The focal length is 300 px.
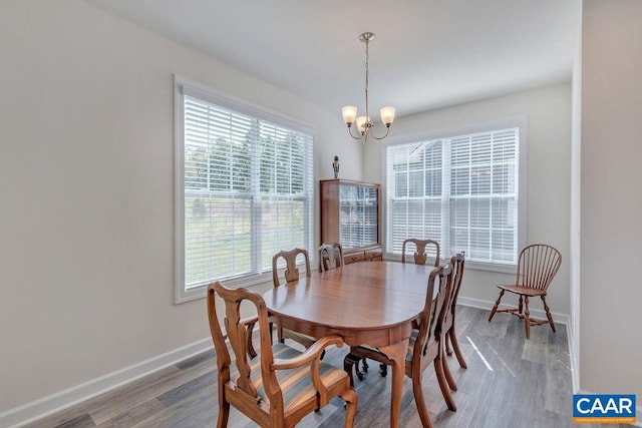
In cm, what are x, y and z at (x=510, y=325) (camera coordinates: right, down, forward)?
(217, 128, 343)

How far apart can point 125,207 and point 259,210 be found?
134 cm

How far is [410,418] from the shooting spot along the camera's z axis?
6.37 ft

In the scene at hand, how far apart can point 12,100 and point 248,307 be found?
256 centimetres

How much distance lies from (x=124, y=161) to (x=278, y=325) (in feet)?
5.78

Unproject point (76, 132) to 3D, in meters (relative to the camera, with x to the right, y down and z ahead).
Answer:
(-1.73, -0.58, 2.12)

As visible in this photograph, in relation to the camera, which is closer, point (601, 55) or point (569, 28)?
point (601, 55)

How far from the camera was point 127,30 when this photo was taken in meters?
2.37

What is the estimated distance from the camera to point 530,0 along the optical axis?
208cm

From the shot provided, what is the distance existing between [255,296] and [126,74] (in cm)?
222

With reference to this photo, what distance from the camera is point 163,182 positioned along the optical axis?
8.49 ft

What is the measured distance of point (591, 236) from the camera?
201cm

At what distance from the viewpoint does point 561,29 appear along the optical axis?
243 centimetres

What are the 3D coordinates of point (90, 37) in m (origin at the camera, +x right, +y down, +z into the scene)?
(-1.68, -1.29, 2.19)

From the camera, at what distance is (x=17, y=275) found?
6.20ft

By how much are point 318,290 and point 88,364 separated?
175 cm

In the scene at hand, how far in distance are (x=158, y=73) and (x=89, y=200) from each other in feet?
3.97

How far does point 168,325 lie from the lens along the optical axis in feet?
8.62

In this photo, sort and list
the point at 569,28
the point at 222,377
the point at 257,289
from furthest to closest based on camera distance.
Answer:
the point at 257,289 → the point at 569,28 → the point at 222,377

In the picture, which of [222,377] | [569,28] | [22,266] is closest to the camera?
[222,377]

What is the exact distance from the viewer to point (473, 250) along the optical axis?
415 centimetres

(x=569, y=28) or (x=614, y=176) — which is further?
(x=569, y=28)

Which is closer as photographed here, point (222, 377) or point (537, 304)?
point (222, 377)
